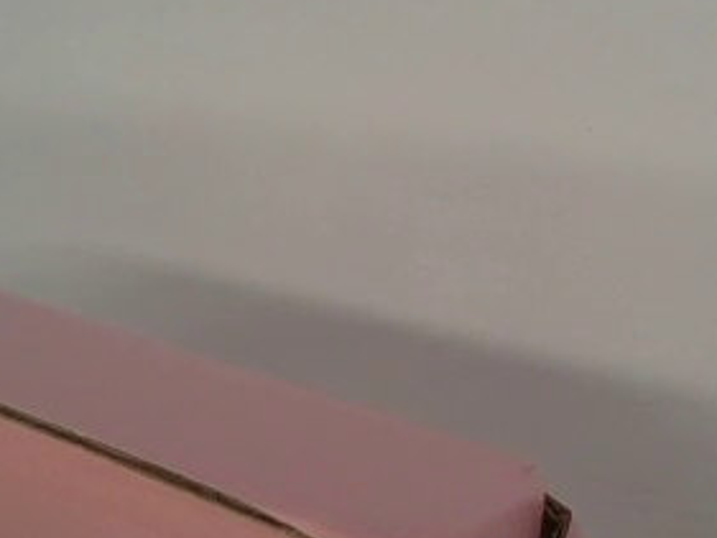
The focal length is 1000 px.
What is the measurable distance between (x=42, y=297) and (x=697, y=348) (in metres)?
0.177

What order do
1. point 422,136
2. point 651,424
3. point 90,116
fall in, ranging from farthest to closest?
1. point 90,116
2. point 422,136
3. point 651,424

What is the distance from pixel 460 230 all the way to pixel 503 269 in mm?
18

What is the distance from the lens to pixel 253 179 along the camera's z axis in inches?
11.35

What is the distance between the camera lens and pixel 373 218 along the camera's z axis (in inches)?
10.47

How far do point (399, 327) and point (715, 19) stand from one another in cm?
12.8

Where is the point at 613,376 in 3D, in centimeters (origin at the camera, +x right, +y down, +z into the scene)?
(5.7, 2.4, 21.8)

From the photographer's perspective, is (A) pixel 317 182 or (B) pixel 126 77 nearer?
(A) pixel 317 182

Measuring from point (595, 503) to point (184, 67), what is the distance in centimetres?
19.9

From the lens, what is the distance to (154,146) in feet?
1.018

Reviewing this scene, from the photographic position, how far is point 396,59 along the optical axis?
301 mm

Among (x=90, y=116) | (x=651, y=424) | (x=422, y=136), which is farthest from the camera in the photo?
(x=90, y=116)

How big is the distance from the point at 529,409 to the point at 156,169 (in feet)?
0.466

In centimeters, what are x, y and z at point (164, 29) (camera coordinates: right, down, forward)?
(-6.5, -8.2, 34.4)

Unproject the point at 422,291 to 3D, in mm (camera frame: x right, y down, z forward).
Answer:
(16, 6, 248)

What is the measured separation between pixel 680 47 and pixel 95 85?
0.618 ft

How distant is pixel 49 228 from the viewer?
11.89 inches

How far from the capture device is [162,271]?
0.911ft

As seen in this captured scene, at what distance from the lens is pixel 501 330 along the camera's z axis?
0.234m

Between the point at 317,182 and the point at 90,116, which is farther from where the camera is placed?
the point at 90,116

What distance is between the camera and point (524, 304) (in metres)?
0.236

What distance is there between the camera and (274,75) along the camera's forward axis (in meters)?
0.313
